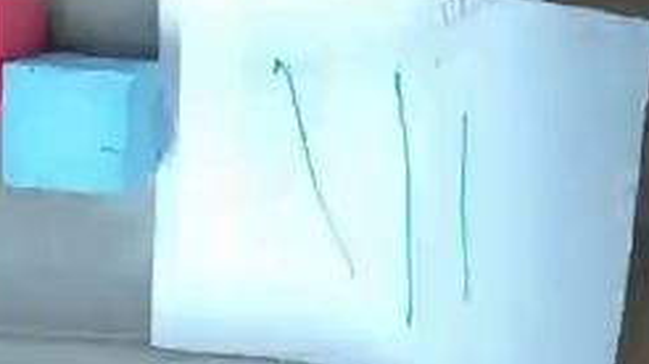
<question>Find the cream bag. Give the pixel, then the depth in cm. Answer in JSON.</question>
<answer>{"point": null, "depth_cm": null}</answer>
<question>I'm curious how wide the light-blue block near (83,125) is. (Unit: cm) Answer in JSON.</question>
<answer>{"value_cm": 7.6}</answer>
